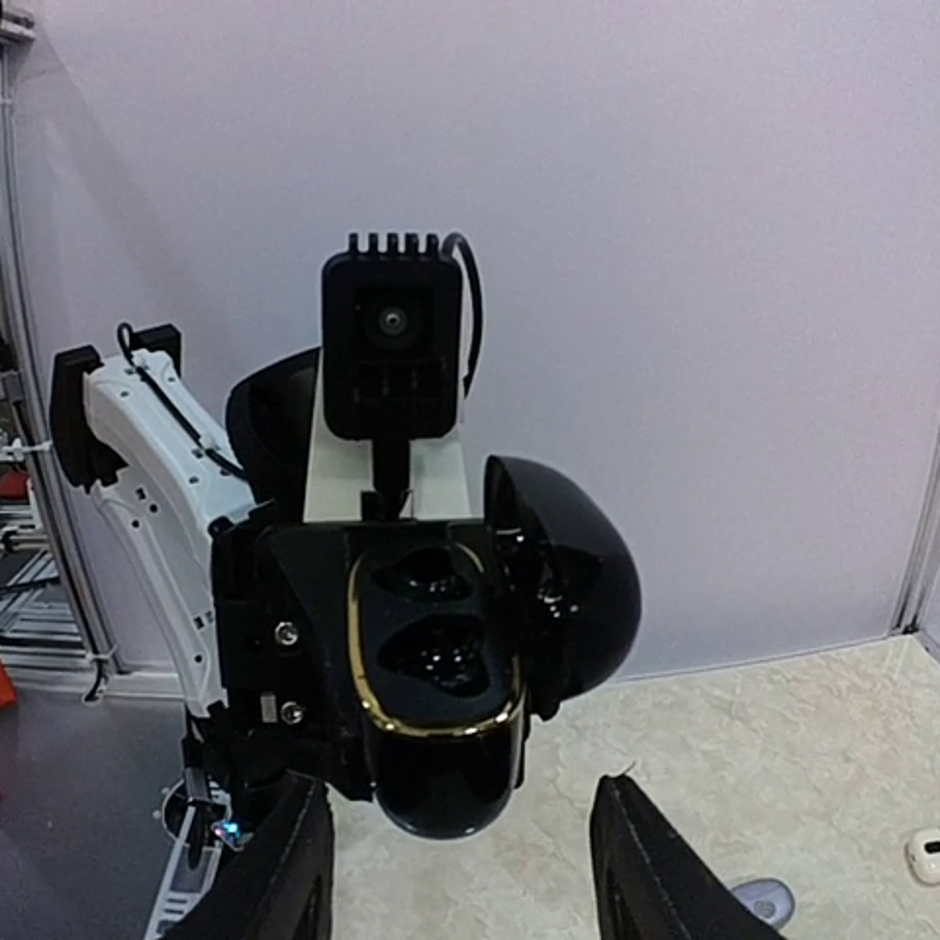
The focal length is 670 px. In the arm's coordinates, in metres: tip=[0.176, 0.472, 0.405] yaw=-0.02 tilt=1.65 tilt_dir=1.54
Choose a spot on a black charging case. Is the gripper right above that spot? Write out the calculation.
Black charging case: at (435, 696)
Spot straight below the gripper: (460, 811)
Error right in the image ≈ -0.002 m
Error up in the image ≈ -0.001 m
Image right, in the arm's axes = (cos(yaw), sin(yaw)) = (cos(-0.02), sin(-0.02)) = (1.000, -0.020)
Image up, in the arm's axes = (-sin(yaw), cos(yaw)) = (0.020, 1.000)
Move = error right · image right + error up · image up = -0.002 · (1.000, -0.020) + (-0.001) · (0.020, 1.000) = (-0.002, -0.001) m
Goal = tip + move = (0.176, 0.472) + (-0.002, -0.001) = (0.174, 0.471) m
Distance to move = √((-0.002)² + (-0.001)²) = 0.002 m
Lined up (within 0.02 m)? 0.002 < 0.02, so yes
